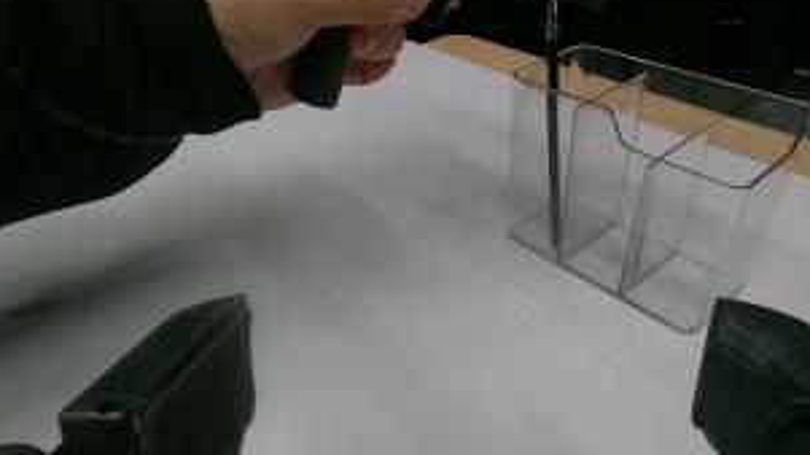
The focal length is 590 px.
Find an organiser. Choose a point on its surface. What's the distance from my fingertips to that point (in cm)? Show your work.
Where the fingertips would meet: pixel (462, 338), depth ~ 11.2 cm
Organiser: pixel (644, 208), depth ~ 27.4 cm
Ahead = object depth - fingertip depth = 27.4 - 11.2 = 16.2 cm
Right of the fingertips ~ 9.8 cm
Down from the fingertips ~ -5.1 cm
Total distance = sqrt(ahead**2 + right**2 + down**2) = sqrt(16.2**2 + 9.8**2 + (-5.1)**2) = 19.6 cm
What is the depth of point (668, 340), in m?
0.292
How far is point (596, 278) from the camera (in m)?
0.322
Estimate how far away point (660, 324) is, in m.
0.300
